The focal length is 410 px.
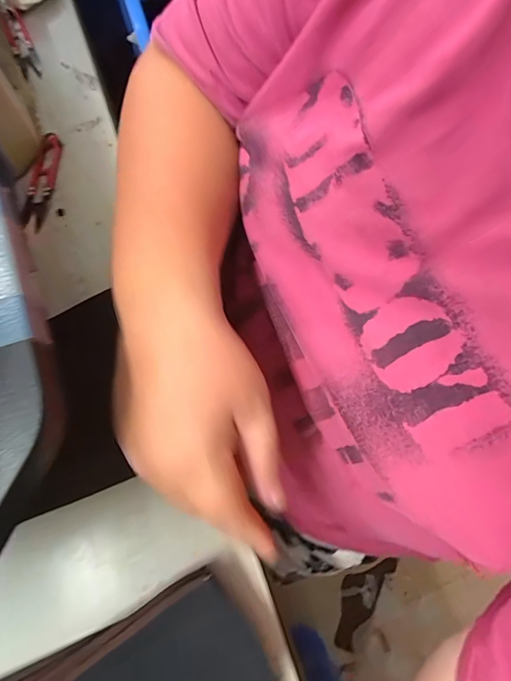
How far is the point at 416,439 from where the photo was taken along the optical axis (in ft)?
0.64

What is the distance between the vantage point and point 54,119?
392 millimetres

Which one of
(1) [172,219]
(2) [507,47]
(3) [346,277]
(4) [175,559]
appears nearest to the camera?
(2) [507,47]

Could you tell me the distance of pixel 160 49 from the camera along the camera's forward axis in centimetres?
25.7

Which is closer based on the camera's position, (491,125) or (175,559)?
(491,125)

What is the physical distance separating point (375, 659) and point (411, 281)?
1.05 m

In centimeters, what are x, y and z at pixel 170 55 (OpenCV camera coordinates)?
(-5.5, -18.7, 25.2)

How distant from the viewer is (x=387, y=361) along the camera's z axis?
20.2 centimetres

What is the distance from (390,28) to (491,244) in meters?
0.10

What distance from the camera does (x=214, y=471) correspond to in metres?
0.18

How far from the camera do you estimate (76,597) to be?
0.993 ft

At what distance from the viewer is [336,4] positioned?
174mm

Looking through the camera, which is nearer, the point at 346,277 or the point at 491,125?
the point at 491,125

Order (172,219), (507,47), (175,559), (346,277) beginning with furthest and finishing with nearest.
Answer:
1. (175,559)
2. (172,219)
3. (346,277)
4. (507,47)

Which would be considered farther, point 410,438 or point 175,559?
point 175,559

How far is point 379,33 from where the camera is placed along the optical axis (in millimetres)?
169

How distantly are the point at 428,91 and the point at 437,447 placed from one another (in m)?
0.15

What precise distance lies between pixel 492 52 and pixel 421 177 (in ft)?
0.17

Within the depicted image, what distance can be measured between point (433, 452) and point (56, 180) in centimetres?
39.2

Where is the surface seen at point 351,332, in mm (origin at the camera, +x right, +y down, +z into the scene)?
(50, -5, 217)

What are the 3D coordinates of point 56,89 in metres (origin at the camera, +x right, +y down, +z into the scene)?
(-0.209, -0.265, 0.404)

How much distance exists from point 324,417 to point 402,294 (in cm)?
9.2

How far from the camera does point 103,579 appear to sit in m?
0.31
